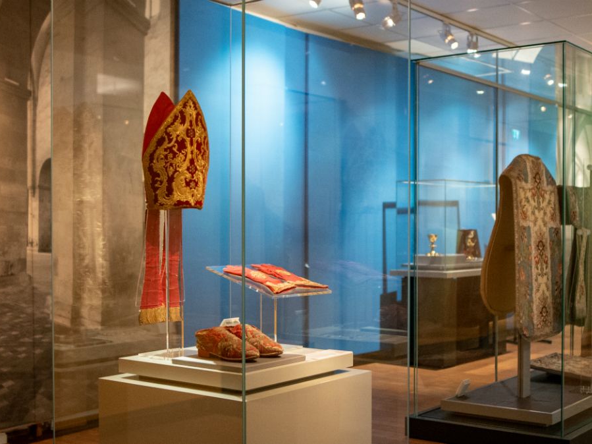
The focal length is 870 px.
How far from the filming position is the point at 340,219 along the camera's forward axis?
2.90 metres

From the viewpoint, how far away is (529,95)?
4400 mm

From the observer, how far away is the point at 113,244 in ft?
9.17

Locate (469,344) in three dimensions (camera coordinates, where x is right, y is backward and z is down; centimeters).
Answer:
(93, -462, 65)

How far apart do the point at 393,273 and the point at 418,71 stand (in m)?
1.73

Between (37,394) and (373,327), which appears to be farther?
(37,394)

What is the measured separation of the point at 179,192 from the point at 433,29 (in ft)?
16.0

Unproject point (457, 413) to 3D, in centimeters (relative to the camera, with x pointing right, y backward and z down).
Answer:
(84, -451, 100)

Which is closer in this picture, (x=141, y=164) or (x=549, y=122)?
(x=141, y=164)

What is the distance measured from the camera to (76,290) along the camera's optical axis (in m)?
2.83

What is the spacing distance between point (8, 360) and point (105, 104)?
242 cm

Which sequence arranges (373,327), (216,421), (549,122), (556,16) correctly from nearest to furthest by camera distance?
(216,421) < (373,327) < (549,122) < (556,16)

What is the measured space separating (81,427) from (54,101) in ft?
3.52

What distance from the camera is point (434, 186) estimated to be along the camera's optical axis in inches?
187

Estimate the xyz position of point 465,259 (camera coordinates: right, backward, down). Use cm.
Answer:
(90, -459, 20)

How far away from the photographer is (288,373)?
2.75 m

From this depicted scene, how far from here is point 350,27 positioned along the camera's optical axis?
2.77 meters

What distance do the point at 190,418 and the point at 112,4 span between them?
51.2 inches

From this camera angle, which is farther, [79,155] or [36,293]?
[36,293]

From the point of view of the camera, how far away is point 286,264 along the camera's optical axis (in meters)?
2.68

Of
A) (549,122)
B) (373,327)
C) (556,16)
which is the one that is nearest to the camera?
(373,327)

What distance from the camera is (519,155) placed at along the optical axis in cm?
434

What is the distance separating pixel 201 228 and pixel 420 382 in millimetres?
2140
